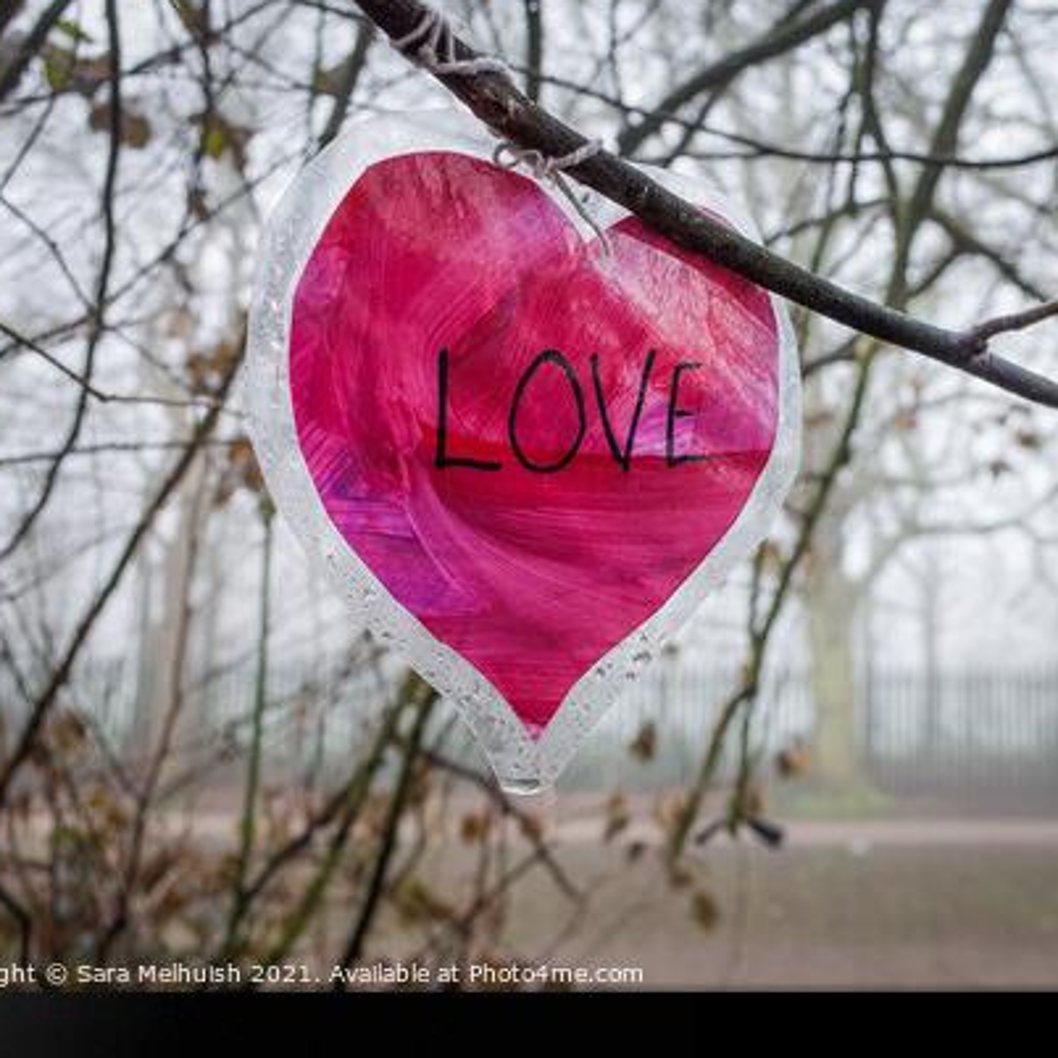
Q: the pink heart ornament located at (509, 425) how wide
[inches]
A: ~6.1in
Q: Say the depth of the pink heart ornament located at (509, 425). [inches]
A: ~24.1in
